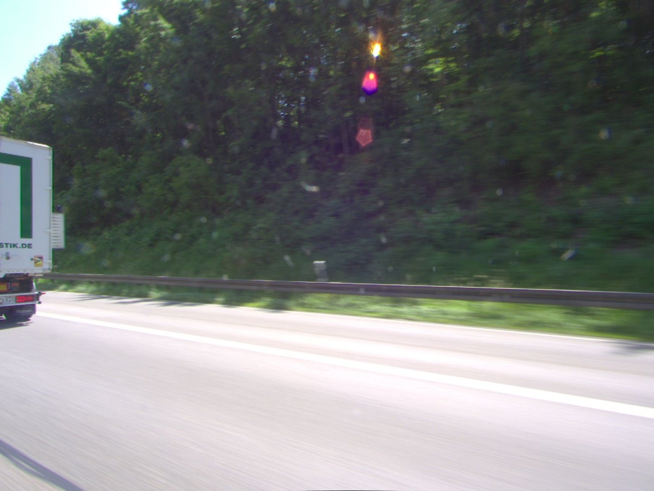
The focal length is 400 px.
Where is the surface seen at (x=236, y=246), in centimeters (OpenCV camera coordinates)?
(-444, 3, 2009)

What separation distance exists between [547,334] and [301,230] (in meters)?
12.1

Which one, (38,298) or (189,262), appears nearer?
(38,298)

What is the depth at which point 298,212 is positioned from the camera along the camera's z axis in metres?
21.9

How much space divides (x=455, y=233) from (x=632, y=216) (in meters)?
5.23

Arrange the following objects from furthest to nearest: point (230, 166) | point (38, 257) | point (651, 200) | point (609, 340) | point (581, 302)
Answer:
point (230, 166), point (651, 200), point (38, 257), point (581, 302), point (609, 340)

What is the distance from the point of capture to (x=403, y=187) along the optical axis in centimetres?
1982

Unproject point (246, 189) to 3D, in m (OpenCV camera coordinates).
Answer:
(-4.81, -3.25, 24.61)

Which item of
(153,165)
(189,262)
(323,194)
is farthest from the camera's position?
(153,165)

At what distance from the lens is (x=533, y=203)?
14.7 m

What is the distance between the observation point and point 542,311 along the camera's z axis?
9283mm

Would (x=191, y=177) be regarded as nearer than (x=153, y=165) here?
Yes

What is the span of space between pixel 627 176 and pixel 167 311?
15893 millimetres

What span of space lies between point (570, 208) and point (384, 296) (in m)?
8.25

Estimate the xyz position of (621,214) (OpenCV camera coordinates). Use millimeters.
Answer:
(8959, -914, 11744)

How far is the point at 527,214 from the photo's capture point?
14.2 meters

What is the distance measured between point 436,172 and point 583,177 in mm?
5676

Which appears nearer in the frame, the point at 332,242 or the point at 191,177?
the point at 332,242

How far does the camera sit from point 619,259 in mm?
10041

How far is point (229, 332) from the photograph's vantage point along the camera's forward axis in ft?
27.1

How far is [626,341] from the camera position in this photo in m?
6.93

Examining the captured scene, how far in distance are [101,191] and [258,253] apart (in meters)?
22.5

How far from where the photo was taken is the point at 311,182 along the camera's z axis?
21.4m
